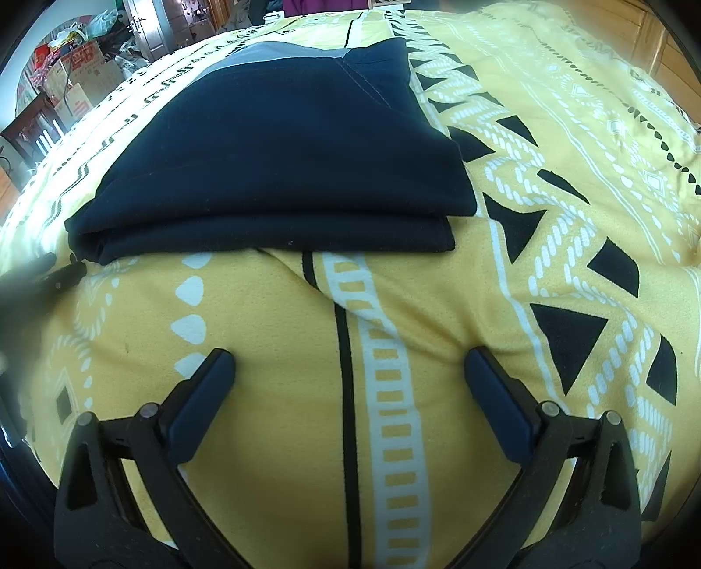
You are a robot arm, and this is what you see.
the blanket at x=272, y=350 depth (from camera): 110 mm
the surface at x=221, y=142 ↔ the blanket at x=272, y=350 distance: 124 mm
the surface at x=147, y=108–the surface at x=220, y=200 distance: 295 mm
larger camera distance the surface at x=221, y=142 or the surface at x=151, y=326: the surface at x=221, y=142
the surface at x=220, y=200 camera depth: 113 mm
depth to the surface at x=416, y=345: 107 mm
